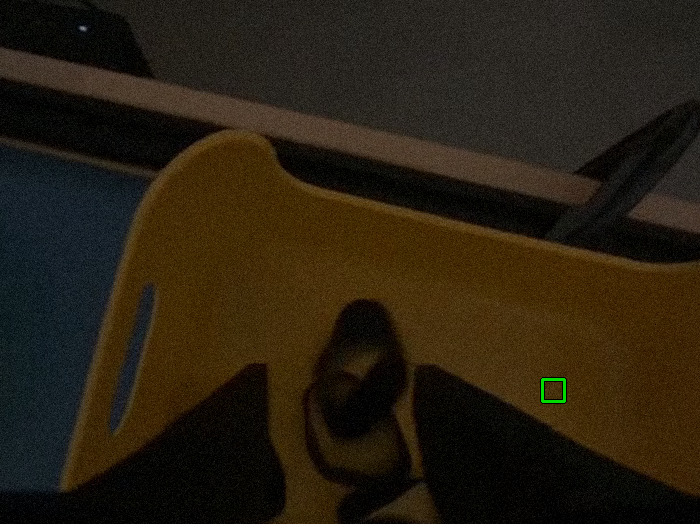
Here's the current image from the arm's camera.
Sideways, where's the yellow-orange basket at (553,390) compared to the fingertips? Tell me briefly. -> 0.093 meters to the right, more or less.
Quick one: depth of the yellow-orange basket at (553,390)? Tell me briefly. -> It's roughly 0.213 meters from the lens.
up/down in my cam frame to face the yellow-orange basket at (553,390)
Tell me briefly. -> Should be down.
